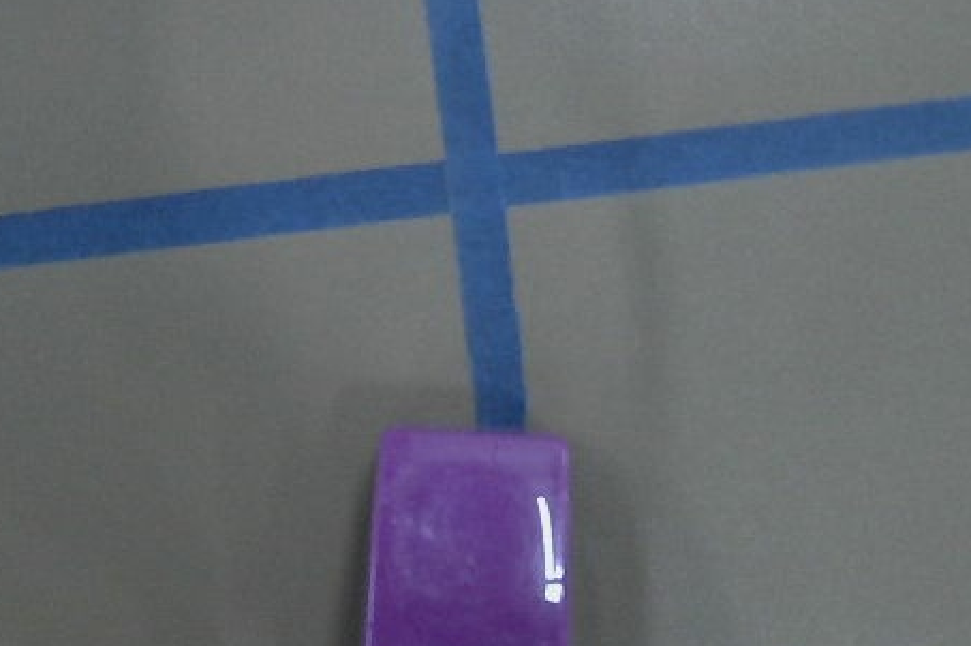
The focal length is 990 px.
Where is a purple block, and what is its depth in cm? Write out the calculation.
Position in the image: (465, 634)
Edges: (367, 635), (566, 639)
Size in the image = sqrt((566 - 367)^2 + (639 - 635)^2) = 199 px
Physical size ≈ 3.0 cm
Distance from the camera = focal length * physical size / size in the image = 990 * 3.0 / 199 = 14.9 cm
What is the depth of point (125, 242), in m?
0.185
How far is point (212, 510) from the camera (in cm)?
18.4
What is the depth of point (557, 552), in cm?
15.5
